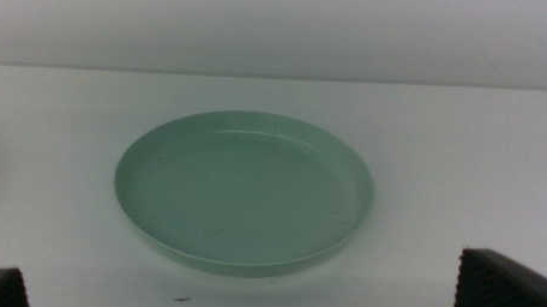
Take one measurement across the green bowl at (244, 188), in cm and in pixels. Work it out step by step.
Real size ≈ 19.0 cm
Edges: (116, 194), (372, 194)
Size in the image = 372 - 116 = 256 px
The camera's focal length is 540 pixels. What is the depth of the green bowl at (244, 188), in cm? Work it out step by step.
Distance from the camera = focal length × real size / size in the image = 540 × 19.0 / 256 = 40.1 cm
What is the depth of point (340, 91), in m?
0.568
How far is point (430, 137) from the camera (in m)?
0.496
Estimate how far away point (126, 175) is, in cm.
41.9
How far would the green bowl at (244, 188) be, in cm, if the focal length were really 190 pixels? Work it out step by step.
Distance from the camera = focal length × real size / size in the image = 190 × 19.0 / 256 = 14.1 cm
